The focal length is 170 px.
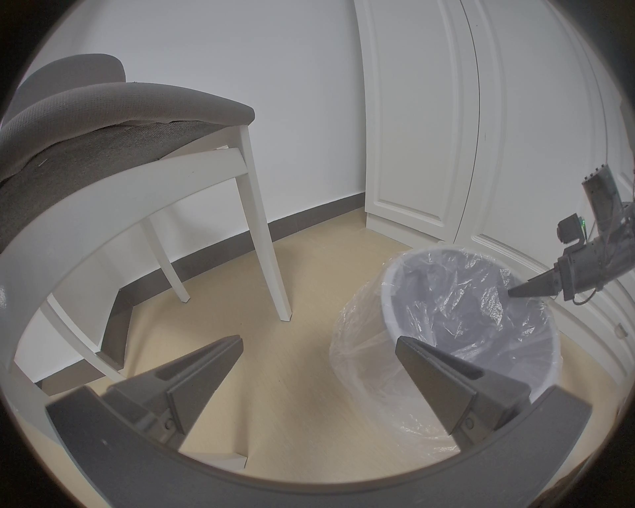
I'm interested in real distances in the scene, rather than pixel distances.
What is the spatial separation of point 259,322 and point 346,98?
99.0 cm

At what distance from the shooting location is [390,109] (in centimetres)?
44.3

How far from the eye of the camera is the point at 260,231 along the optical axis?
27.7 centimetres

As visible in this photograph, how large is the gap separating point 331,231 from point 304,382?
0.63 m

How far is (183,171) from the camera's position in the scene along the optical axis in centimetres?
11.1

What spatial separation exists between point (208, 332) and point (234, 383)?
0.17 metres

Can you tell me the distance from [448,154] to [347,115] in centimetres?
54.6

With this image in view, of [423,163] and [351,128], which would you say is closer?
[423,163]

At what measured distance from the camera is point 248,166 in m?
0.22

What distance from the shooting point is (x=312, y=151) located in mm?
676

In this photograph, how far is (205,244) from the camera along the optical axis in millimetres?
569

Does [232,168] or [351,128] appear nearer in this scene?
[232,168]

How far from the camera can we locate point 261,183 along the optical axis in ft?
2.02

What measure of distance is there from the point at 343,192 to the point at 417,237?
47.0cm

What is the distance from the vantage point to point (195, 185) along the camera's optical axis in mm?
130

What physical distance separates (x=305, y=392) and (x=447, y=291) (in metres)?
0.31

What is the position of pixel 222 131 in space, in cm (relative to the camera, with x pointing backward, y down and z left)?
(-18.5, -17.0, 13.2)

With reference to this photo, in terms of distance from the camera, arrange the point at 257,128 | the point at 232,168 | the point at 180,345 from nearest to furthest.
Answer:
the point at 232,168 < the point at 180,345 < the point at 257,128

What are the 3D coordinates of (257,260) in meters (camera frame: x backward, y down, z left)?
(-0.640, 0.028, 0.234)

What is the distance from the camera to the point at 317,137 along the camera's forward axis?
65.9 cm

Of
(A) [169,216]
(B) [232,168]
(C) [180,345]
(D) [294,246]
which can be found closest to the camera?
(B) [232,168]

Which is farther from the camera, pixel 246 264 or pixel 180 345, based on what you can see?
pixel 246 264

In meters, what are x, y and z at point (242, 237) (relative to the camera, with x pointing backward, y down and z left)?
(-0.652, -0.065, 0.302)
